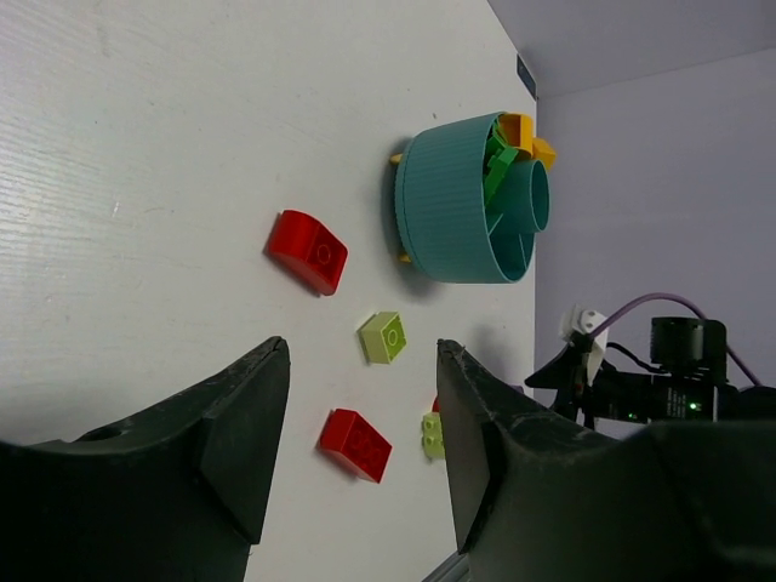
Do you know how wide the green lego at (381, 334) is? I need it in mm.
approximately 38mm

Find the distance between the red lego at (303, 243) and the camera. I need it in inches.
approximately 12.0in

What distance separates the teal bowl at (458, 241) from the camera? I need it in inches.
approximately 15.1in

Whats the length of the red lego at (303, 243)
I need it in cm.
approximately 5.7cm

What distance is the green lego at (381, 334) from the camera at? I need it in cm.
approximately 37.6cm

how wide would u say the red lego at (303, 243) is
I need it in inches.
approximately 1.4in

